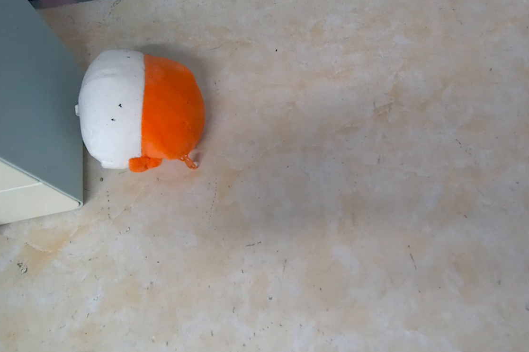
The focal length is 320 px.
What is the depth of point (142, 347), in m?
0.238
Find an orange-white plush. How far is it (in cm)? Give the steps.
Location: (141, 109)
Opposite edges: (78, 103), (204, 120)
Apparent size = sqrt((204 - 78)**2 + (120 - 103)**2) = 127 px
Real size ~ 9.3 cm
Depth = focal length * real size / apparent size = 320 * 9.3 / 127 = 23.4 cm
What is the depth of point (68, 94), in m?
0.266
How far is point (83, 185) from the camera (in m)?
0.279
